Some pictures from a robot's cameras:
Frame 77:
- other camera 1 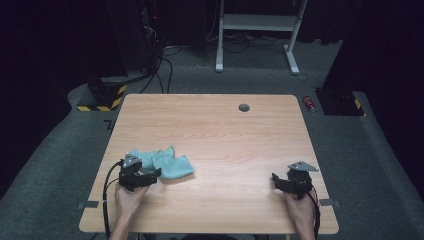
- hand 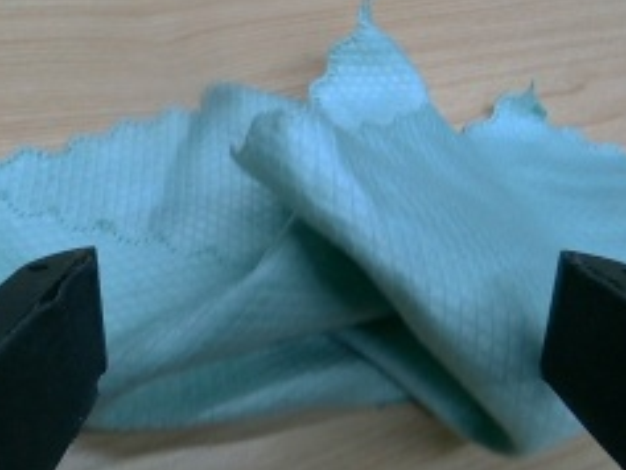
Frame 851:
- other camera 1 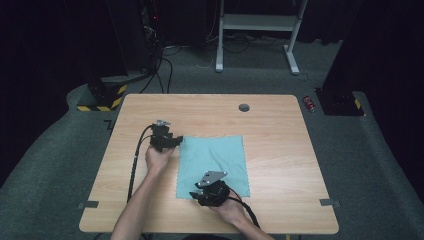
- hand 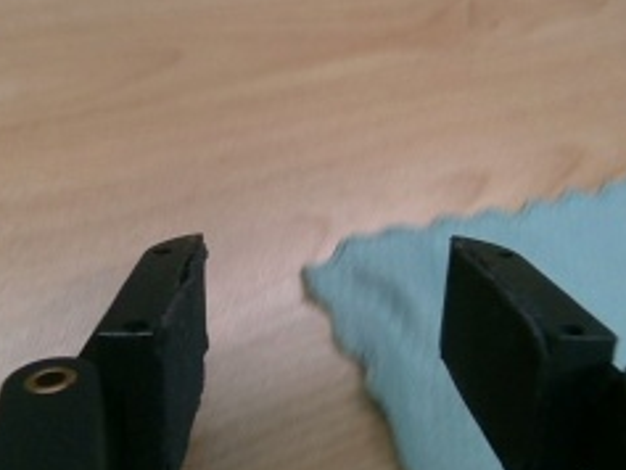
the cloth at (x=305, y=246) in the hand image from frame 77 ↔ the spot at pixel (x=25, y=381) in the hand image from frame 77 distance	57 mm
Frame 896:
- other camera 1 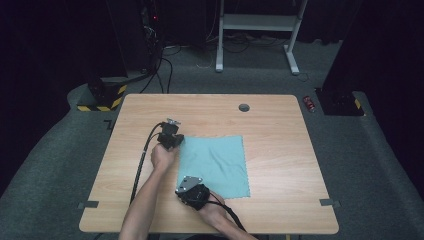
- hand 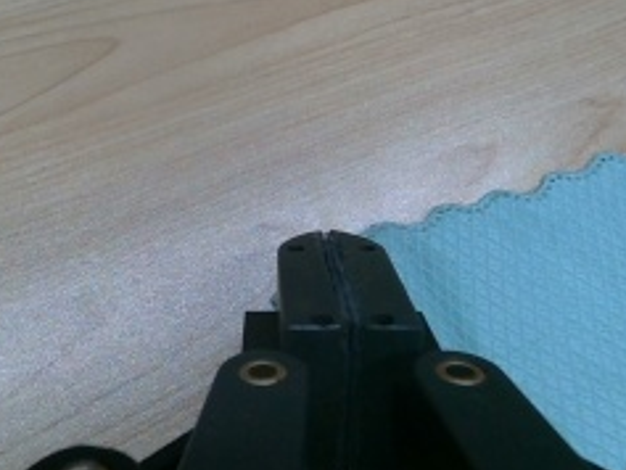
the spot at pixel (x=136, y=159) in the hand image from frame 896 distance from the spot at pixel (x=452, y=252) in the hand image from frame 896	71 mm
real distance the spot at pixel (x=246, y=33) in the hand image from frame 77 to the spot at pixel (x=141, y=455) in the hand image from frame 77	140 mm
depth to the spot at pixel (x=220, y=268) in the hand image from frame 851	131 mm
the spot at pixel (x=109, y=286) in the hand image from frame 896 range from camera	111 mm
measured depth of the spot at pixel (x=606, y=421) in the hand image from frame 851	72 mm
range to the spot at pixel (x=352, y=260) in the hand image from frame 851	140 mm
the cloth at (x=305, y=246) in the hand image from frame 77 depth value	110 mm
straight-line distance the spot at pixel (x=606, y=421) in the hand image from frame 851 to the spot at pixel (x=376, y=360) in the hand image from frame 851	61 mm
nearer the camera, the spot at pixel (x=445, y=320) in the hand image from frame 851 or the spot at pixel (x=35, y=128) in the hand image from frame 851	the spot at pixel (x=445, y=320) in the hand image from frame 851
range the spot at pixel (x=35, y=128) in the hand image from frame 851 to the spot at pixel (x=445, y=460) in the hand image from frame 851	123 mm
